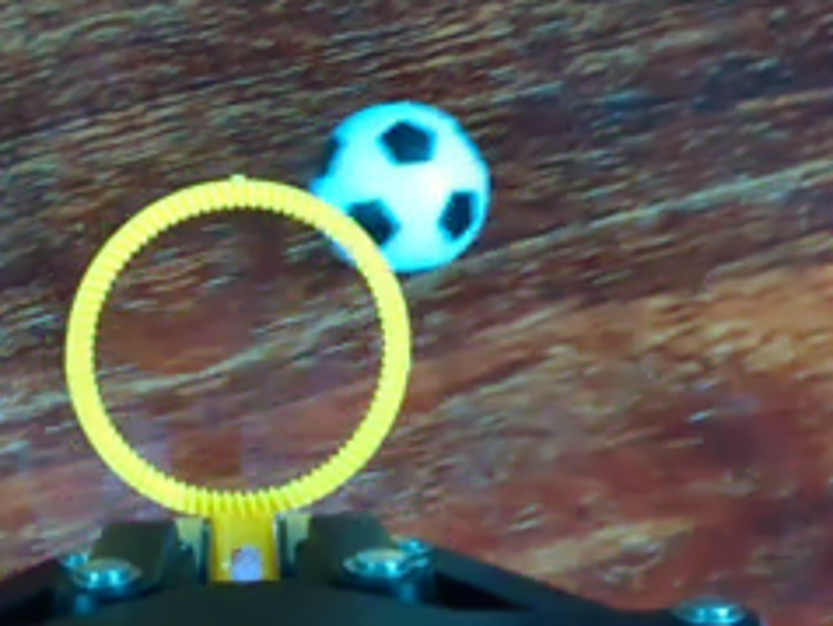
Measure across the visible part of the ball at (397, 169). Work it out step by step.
Physical size ≈ 3.6 cm
Edge pixels: (345, 119), (471, 240)
Apparent size = √((471 − 345)² + (240 − 119)²) = 175 px
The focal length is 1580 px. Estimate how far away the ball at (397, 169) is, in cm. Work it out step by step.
Depth = focal length × physical size ÷ apparent size = 1580 × 3.6 ÷ 175 = 32.5 cm
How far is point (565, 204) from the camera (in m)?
0.32
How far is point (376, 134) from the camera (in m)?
0.32
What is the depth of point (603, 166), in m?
0.32
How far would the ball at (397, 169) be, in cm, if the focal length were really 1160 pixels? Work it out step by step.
Depth = focal length × physical size ÷ apparent size = 1160 × 3.6 ÷ 175 = 23.9 cm
